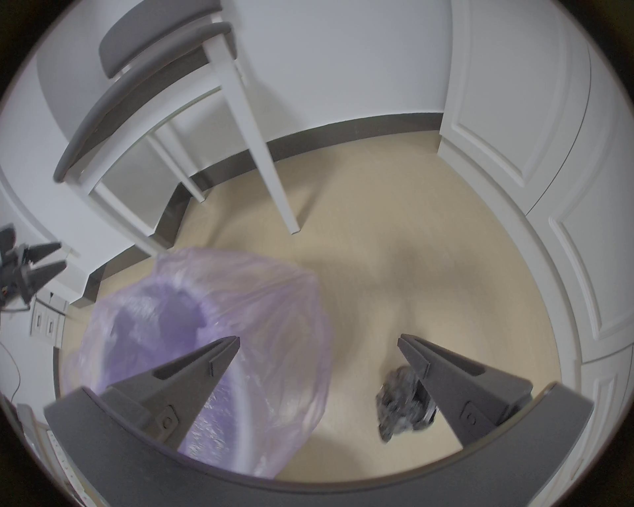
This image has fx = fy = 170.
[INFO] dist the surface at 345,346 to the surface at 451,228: 381 millimetres
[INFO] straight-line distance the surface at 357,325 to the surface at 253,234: 365 millimetres
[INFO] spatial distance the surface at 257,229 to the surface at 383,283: 370 millimetres
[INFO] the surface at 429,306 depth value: 295 millimetres
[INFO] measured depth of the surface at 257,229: 481 millimetres
